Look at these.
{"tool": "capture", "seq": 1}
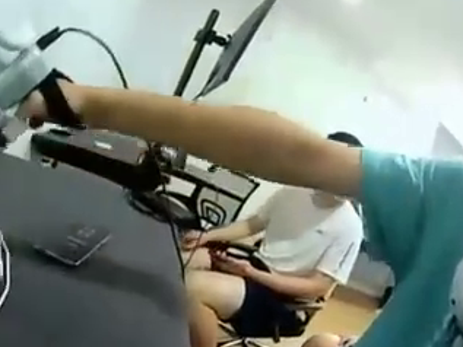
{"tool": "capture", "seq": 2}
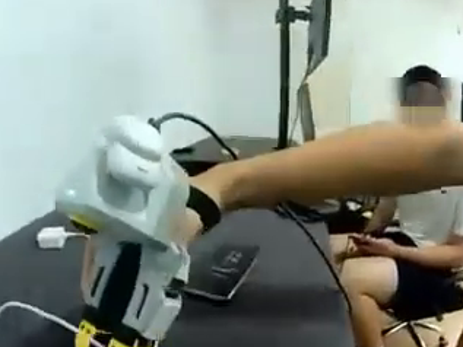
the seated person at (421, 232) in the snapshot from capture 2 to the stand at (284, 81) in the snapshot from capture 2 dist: 0.772 m.
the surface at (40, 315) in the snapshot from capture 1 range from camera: 0.251 m.
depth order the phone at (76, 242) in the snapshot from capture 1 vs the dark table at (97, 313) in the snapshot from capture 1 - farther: The phone.
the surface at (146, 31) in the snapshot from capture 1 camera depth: 2.251 m.
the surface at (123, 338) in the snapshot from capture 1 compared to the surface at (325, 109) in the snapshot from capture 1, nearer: The surface at (123, 338) in the snapshot from capture 1.
